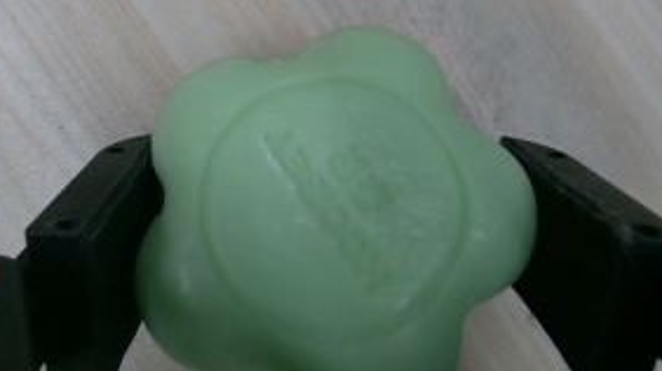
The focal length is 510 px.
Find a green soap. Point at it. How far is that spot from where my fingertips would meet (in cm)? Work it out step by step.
Where the fingertips would meet: pixel (316, 158), depth ≈ 11.2 cm
Green soap: pixel (343, 226), depth ≈ 6.9 cm
Ahead = object depth - fingertip depth = 6.9 - 11.2 = -4.3 cm
Right of the fingertips ≈ 0.0 cm
Down from the fingertips ≈ 0.7 cm
Total distance = √(ahead² + right² + down²) = √((-4.3)² + 0.0² + 0.7²) = 4.4 cm
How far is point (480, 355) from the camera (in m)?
0.120
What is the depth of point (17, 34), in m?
0.112
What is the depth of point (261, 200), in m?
0.070
